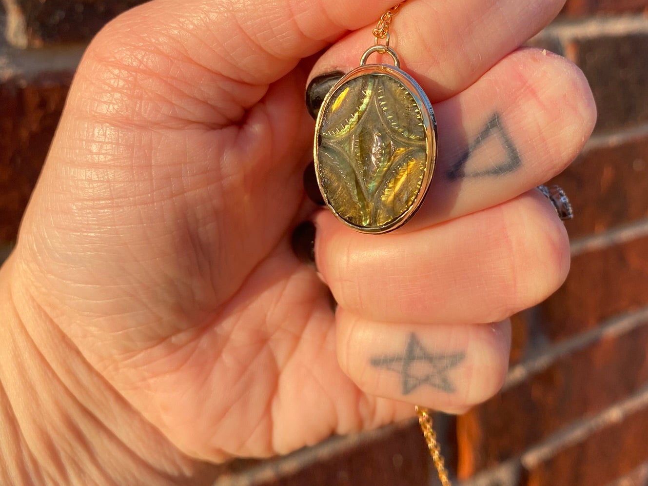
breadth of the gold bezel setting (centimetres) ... 2
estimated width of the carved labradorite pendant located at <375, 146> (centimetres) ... 2
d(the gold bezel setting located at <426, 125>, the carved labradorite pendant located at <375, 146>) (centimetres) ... 1
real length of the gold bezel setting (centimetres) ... 3
